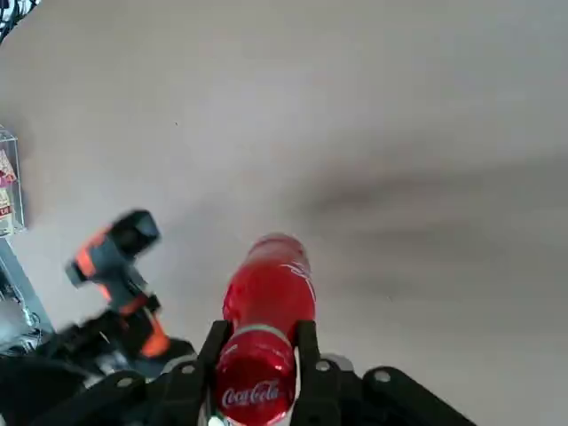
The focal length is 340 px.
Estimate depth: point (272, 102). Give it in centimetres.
48.0 centimetres
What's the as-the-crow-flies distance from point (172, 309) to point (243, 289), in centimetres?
60.5 centimetres
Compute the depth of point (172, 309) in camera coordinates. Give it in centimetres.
71.3 centimetres
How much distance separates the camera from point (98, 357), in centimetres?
28.3 centimetres
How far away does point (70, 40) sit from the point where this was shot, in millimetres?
619 millimetres
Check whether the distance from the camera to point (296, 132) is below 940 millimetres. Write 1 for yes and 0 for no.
1
